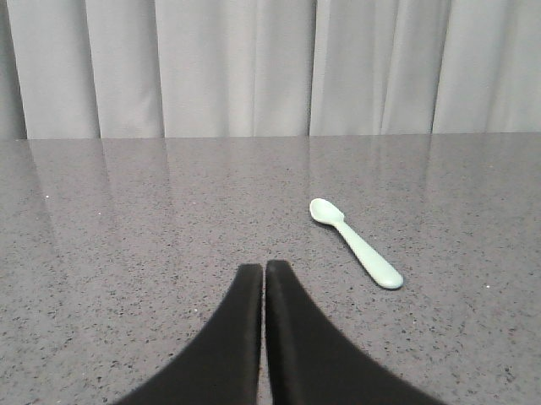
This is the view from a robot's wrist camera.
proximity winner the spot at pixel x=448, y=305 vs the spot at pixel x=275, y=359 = the spot at pixel x=275, y=359
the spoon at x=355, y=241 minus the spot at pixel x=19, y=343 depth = 10.1 cm
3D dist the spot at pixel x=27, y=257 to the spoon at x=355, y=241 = 29.6 cm
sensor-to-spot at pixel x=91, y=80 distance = 75.3 cm
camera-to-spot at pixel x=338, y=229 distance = 40.5 cm
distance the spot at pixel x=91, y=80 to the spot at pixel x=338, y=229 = 55.9 cm
